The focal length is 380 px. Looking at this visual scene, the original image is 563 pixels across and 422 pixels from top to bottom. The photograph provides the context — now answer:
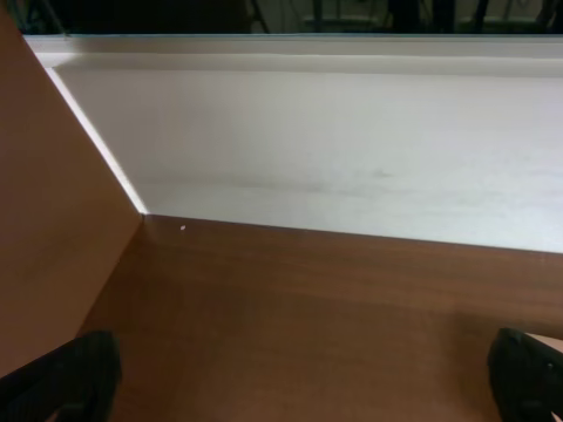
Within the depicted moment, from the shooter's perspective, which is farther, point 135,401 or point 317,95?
point 135,401

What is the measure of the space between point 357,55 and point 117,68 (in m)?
0.369

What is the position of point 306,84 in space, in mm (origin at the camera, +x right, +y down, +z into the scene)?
(37, -180, 544)

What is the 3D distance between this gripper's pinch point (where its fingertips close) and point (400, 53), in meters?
0.478

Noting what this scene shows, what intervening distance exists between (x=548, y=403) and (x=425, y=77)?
493 mm

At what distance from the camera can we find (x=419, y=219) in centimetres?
70.5

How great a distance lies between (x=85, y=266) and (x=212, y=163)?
0.309 meters

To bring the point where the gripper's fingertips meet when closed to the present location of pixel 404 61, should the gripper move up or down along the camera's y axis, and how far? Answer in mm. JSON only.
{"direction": "up", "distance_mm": 228}

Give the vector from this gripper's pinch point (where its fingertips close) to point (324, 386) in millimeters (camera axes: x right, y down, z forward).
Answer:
(62, 242, 498)

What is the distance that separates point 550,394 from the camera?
2.72 inches

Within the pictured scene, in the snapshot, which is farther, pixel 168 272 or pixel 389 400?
pixel 168 272

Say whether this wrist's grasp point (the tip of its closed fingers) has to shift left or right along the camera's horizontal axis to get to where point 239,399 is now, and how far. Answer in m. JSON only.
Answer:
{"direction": "left", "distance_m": 0.071}

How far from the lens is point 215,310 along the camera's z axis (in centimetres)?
71.1

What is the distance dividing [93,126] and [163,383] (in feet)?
1.544

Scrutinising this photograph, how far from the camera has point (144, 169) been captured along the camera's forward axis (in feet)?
2.554

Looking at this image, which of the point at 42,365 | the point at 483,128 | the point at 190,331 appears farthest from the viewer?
the point at 190,331

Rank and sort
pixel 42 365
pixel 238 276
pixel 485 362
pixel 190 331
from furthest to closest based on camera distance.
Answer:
pixel 238 276, pixel 190 331, pixel 485 362, pixel 42 365

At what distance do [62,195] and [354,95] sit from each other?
1.724 feet

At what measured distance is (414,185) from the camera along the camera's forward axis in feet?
2.107

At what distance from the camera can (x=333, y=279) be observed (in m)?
0.719

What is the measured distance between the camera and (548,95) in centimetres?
46.7

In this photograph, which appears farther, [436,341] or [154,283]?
[154,283]

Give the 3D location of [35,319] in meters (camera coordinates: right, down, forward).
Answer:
(-0.394, 0.175, 0.638)

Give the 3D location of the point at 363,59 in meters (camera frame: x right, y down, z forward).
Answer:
(0.108, -0.201, 0.496)

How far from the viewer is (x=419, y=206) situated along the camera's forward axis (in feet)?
2.232

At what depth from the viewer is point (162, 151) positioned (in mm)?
726
